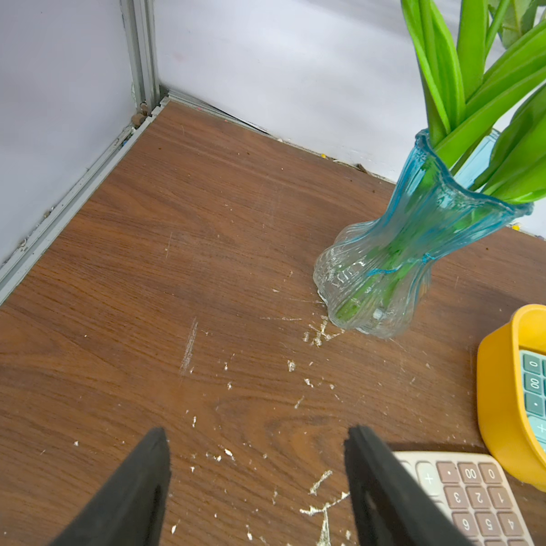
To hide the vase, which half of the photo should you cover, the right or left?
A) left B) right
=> B) right
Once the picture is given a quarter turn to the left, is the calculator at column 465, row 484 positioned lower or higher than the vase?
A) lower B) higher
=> B) higher
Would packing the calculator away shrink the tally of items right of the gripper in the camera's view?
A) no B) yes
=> B) yes
